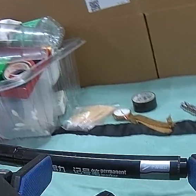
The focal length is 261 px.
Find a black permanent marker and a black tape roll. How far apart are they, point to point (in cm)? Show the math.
Black permanent marker: at (99, 166), depth ≈ 14.5 cm
Black tape roll: at (144, 101), depth ≈ 40.2 cm
Gap across the image ≈ 5.8 cm
Depth gap = 40.2 - 14.5 = 25.7 cm
Total distance = sqrt(gap across the image^2 + depth gap^2) = sqrt(5.8^2 + 25.7^2) = 26.3 cm
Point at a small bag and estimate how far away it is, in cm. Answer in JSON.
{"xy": [87, 118], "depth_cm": 39.7}
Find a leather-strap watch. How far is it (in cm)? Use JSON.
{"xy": [141, 118], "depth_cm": 37.8}
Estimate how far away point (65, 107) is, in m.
0.433
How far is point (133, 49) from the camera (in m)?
0.482
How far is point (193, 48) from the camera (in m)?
0.457
